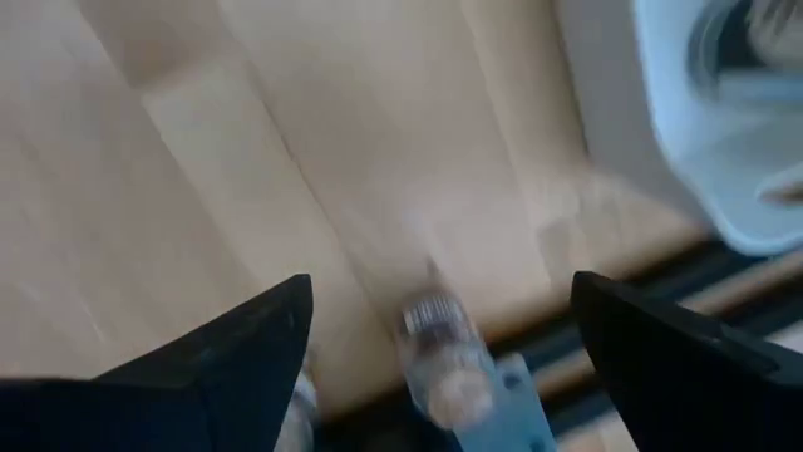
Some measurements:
Q1. hand lined up w/ the tiny jar at (438, 352) to within 1.3 inches? Reply YES or NO.
A1. NO

Q2. How far away from the viewer does the tiny jar at (438, 352) sit in inches?
A2. 6.8 inches

